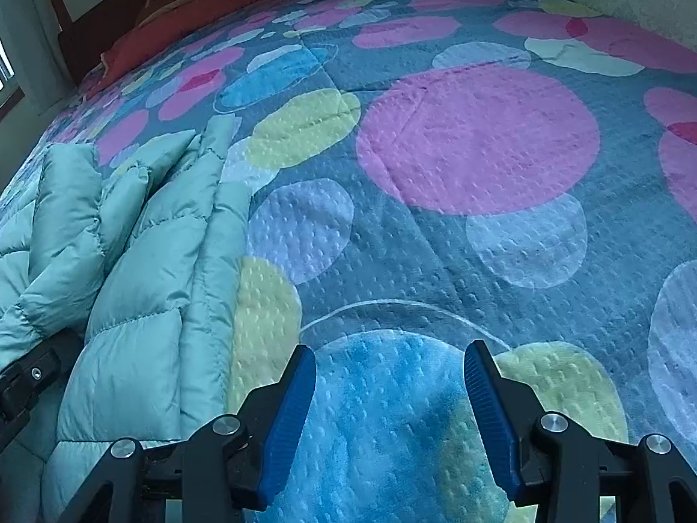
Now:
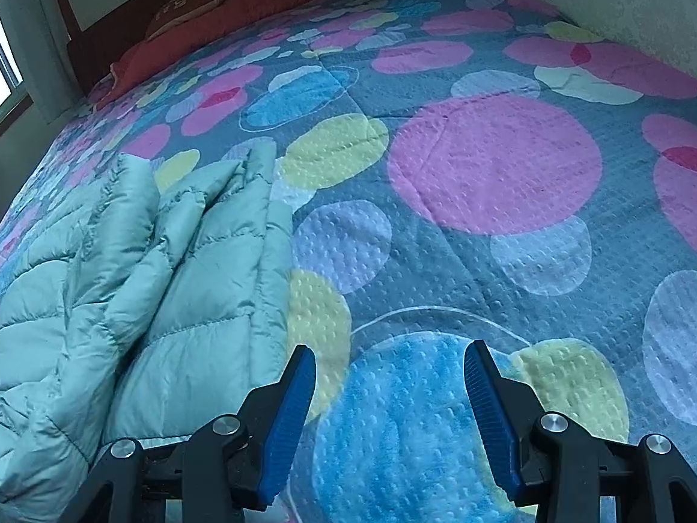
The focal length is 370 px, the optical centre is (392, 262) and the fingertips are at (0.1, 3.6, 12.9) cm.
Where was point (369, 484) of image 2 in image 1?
[312, 509]
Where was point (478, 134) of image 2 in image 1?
[460, 106]
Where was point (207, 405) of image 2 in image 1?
[131, 408]
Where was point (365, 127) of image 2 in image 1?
[337, 101]
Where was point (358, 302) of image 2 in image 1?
[311, 294]
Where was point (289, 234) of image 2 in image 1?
[242, 217]
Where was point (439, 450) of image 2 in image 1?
[394, 474]
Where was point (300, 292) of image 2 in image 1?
[250, 282]
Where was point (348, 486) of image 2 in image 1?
[289, 509]
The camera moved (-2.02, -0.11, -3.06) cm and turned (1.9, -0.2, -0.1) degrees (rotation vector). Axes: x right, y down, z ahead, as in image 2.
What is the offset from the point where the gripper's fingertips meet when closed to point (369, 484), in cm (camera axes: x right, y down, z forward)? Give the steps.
Same point in image 1: (312, 509)
Lens distortion: too large to triangulate
Depth ≈ 14.5 cm
Right of the camera ≈ -1.0 cm
Down from the camera ≈ 10.0 cm
From the fingertips = (right, down, depth) − fingertips = (-1.0, 10.0, 14.5) − (0.1, 3.6, 12.9) = (-1.1, 6.4, 1.6) cm
Would closing now pinch that exact spot? no
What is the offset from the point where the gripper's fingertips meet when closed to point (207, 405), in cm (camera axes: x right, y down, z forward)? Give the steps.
Same point in image 1: (131, 408)
Lens distortion: too large to triangulate
Depth ≈ 14.1 cm
Right of the camera ≈ -8.2 cm
Down from the camera ≈ 6.4 cm
From the fingertips = (right, down, depth) − fingertips = (-8.2, 6.4, 14.1) − (0.1, 3.6, 12.9) = (-8.3, 2.8, 1.2) cm
Would closing now pinch that exact spot? no
